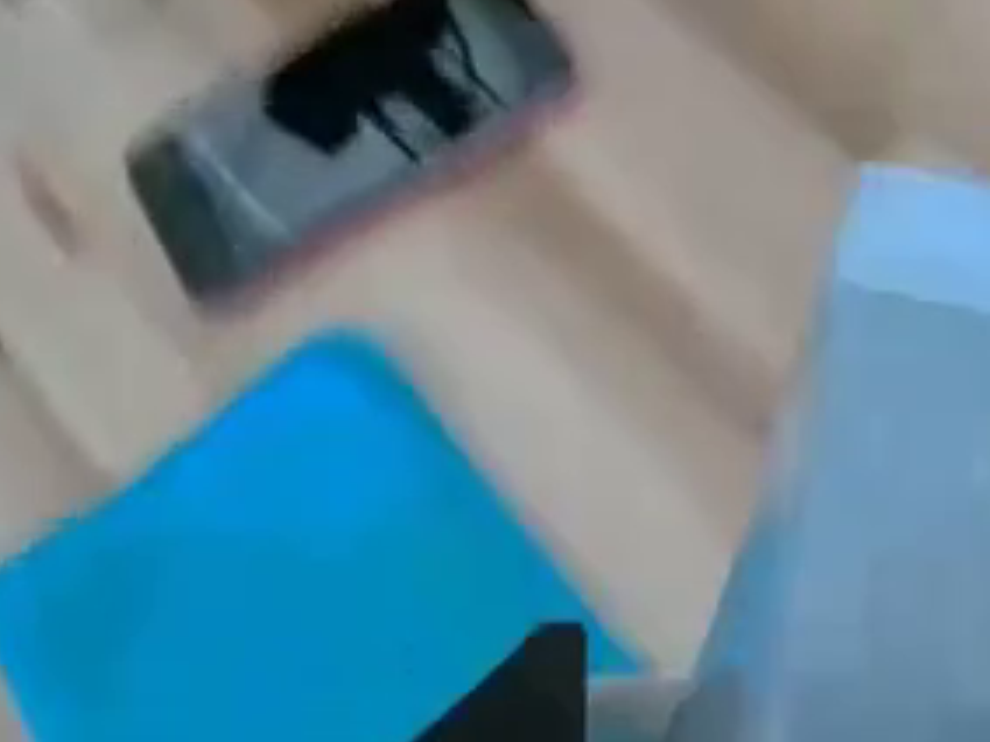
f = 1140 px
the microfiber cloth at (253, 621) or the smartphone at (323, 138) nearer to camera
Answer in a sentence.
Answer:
Between the microfiber cloth at (253, 621) and the smartphone at (323, 138), the lens is nearest to the microfiber cloth.
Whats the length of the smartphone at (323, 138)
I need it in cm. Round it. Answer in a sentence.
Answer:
The estimate for the length of the smartphone at (323, 138) is 15 centimeters.
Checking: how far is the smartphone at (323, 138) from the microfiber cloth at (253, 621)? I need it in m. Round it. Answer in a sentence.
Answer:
distance from the smartphone at (323, 138) to the microfiber cloth at (253, 621) is roughly 0.17 meters
